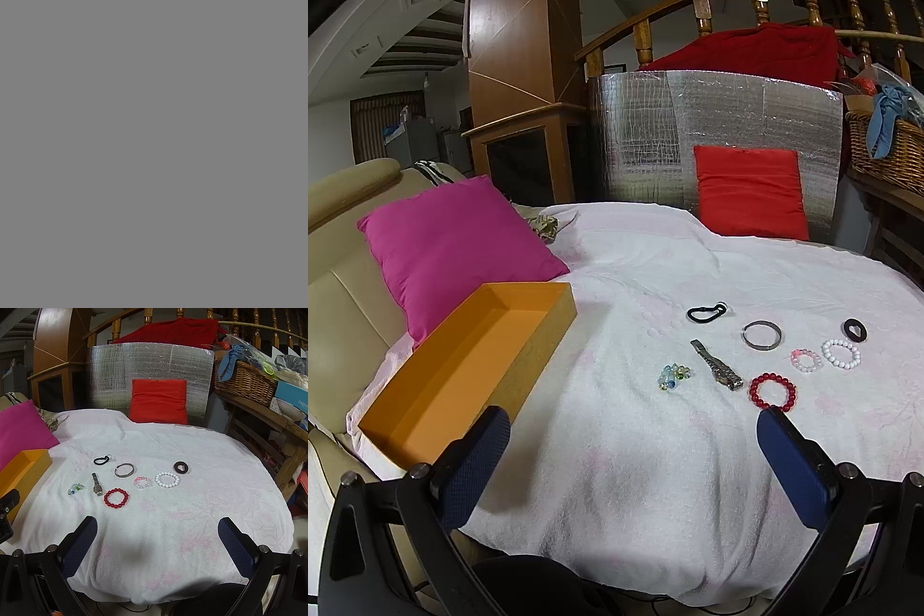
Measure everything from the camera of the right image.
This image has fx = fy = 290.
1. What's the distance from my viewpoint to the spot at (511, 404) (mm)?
About 324 mm
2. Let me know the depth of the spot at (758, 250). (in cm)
About 67.9 cm
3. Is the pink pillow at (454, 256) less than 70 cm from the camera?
Yes
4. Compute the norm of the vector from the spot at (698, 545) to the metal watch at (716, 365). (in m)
About 0.233 m
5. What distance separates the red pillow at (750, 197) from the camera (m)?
About 0.866 m
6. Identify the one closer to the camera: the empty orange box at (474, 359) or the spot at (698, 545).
The spot at (698, 545)
